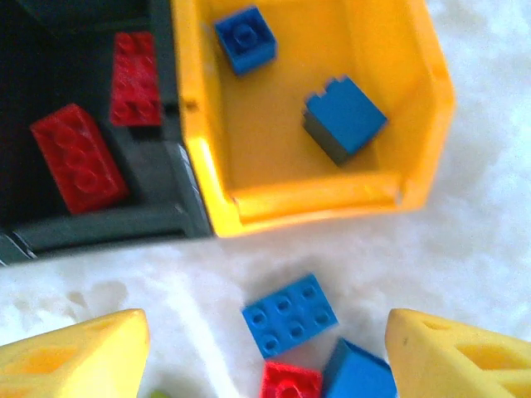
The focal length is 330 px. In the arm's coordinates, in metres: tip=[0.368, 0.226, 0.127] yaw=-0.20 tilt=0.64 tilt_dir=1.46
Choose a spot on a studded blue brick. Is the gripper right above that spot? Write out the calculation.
Studded blue brick: pixel (295, 313)
Going straight down, the gripper lands at: (277, 295)
Gap right in the picture ≈ 0.010 m
Gap up in the picture ≈ -0.010 m
Picture right, in the arm's axes = (cos(yaw), sin(yaw)) = (cos(-0.20), sin(-0.20)) = (0.980, -0.199)
Picture up, in the arm's axes = (-sin(yaw), cos(yaw)) = (0.199, 0.980)
Move = gap right × picture right + gap up × picture up = 0.010 × (0.980, -0.199) + (-0.010) × (0.199, 0.980) = (0.008, -0.012) m
New position = tip + move = (0.368, 0.226) + (0.008, -0.012) = (0.376, 0.214) m
Distance to move = √(0.008² + (-0.012)²) = 0.014 m
Lined up (within 0.02 m)? 0.014 < 0.02, so yes
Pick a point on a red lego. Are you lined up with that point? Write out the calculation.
Red lego: pixel (85, 173)
Going straight down, the gripper lands at: (277, 295)
Gap right in the picture ≈ -0.117 m
Gap up in the picture ≈ 0.072 m
Picture right, in the arm's axes = (cos(yaw), sin(yaw)) = (cos(-0.20), sin(-0.20)) = (0.980, -0.199)
Picture up, in the arm's axes = (-sin(yaw), cos(yaw)) = (0.199, 0.980)
Move = gap right × picture right + gap up × picture up = -0.117 × (0.980, -0.199) + 0.072 × (0.199, 0.980) = (-0.100, 0.094) m
New position = tip + move = (0.368, 0.226) + (-0.100, 0.094) = (0.268, 0.320) m
Distance to move = √((-0.100)² + 0.094²) = 0.137 m
Lined up (within 0.02 m)? 0.137 ≥ 0.02, so no
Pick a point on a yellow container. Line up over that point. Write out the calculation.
Yellow container: pixel (264, 174)
Going straight down, the gripper lands at: (277, 295)
Gap right in the picture ≈ -0.008 m
Gap up in the picture ≈ 0.076 m
Picture right, in the arm's axes = (cos(yaw), sin(yaw)) = (cos(-0.20), sin(-0.20)) = (0.980, -0.199)
Picture up, in the arm's axes = (-sin(yaw), cos(yaw)) = (0.199, 0.980)
Move = gap right × picture right + gap up × picture up = -0.008 × (0.980, -0.199) + 0.076 × (0.199, 0.980) = (0.007, 0.076) m
New position = tip + move = (0.368, 0.226) + (0.007, 0.076) = (0.375, 0.302) m
Distance to move = √(0.007² + 0.076²) = 0.076 m
Already lined up (within 0.02 m)? 0.076 ≥ 0.02, so no
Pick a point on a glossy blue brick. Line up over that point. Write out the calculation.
Glossy blue brick: pixel (354, 373)
Going straight down, the gripper lands at: (277, 295)
Gap right in the picture ≈ 0.041 m
Gap up in the picture ≈ -0.040 m
Picture right, in the arm's axes = (cos(yaw), sin(yaw)) = (cos(-0.20), sin(-0.20)) = (0.980, -0.199)
Picture up, in the arm's axes = (-sin(yaw), cos(yaw)) = (0.199, 0.980)
Move = gap right × picture right + gap up × picture up = 0.041 × (0.980, -0.199) + (-0.040) × (0.199, 0.980) = (0.032, -0.047) m
New position = tip + move = (0.368, 0.226) + (0.032, -0.047) = (0.400, 0.179) m
Distance to move = √(0.032² + (-0.047)²) = 0.057 m
Already lined up (within 0.02 m)? 0.057 ≥ 0.02, so no
